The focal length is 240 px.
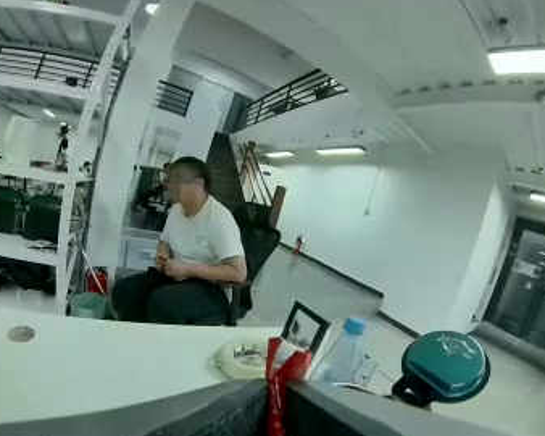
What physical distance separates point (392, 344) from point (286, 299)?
5.849ft

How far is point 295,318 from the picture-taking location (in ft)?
1.780

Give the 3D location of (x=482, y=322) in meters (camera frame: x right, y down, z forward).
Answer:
(4.531, 2.056, 3.851)

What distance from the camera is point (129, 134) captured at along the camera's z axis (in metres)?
1.520

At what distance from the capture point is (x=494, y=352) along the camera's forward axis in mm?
2755

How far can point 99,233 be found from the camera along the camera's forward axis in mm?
1471

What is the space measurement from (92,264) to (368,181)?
168.03 inches

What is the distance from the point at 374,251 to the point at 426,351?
157.44 inches

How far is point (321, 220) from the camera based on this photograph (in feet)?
16.864

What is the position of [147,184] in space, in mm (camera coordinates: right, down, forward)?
(-2789, -800, 5211)

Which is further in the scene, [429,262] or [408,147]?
[408,147]

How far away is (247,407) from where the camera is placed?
0.078 meters

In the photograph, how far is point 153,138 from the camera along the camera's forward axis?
6.683 m

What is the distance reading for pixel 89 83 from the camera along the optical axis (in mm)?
5440

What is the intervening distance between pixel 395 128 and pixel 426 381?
398.6 cm

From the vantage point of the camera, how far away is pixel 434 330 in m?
2.670

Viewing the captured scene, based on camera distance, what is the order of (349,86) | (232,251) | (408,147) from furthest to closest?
(408,147), (349,86), (232,251)

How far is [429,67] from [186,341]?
2.855 m

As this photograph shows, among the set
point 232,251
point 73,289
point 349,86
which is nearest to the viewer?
point 232,251

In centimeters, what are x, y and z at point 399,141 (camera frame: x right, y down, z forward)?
(212.1, -135.9, 384.7)

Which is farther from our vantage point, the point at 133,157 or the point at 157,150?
the point at 157,150

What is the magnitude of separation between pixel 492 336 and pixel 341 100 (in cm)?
535.0

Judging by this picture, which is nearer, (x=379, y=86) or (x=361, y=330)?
(x=361, y=330)
